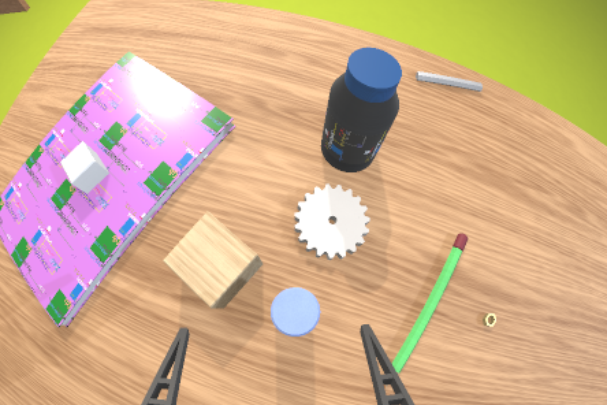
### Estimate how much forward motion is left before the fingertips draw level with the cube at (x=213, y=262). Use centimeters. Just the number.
6.6

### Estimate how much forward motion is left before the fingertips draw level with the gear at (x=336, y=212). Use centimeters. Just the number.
11.1

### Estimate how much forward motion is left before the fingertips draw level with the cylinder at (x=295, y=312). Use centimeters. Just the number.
3.1

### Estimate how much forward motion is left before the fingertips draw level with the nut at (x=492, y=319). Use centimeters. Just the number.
5.1

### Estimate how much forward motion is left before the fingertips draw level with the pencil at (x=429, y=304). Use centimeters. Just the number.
6.2

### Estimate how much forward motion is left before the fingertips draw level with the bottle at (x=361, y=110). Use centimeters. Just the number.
9.5

